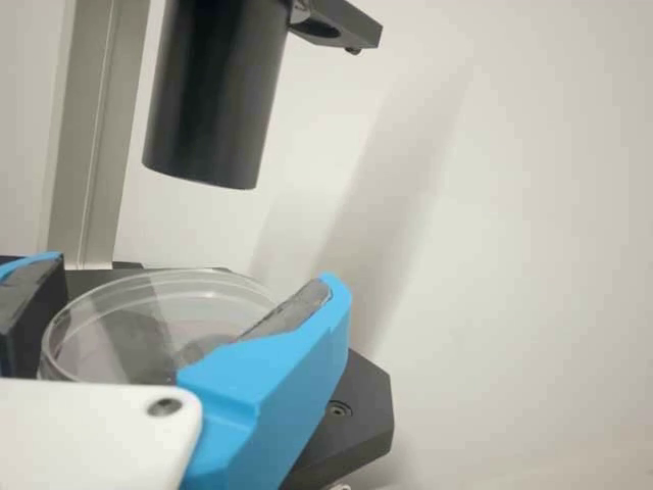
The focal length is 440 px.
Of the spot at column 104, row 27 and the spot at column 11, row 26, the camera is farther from the spot at column 11, row 26.
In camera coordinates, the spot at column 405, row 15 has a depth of 339 mm.
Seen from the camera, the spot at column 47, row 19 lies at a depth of 750 mm.
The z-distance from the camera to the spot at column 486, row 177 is 319 mm.
